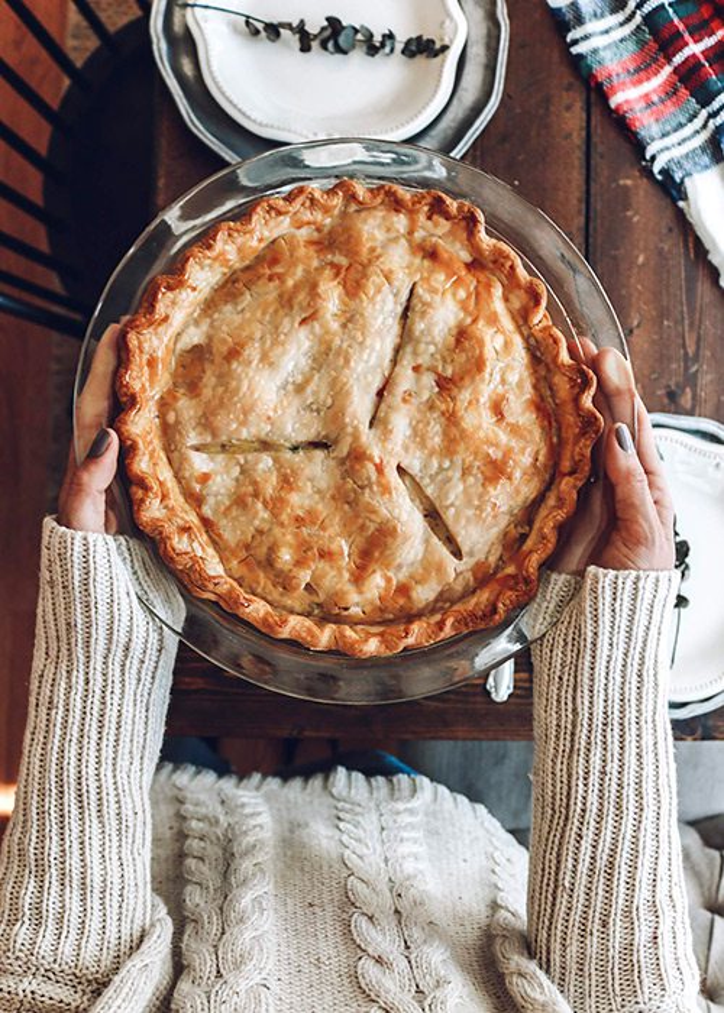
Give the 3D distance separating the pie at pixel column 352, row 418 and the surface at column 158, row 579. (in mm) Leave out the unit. 133
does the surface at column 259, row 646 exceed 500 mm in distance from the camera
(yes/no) Yes
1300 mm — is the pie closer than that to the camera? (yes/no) Yes
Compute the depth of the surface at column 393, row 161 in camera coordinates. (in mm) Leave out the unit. 826
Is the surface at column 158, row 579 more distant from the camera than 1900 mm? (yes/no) No
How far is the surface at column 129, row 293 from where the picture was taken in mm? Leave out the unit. 822
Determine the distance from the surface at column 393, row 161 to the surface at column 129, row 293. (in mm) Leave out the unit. 152
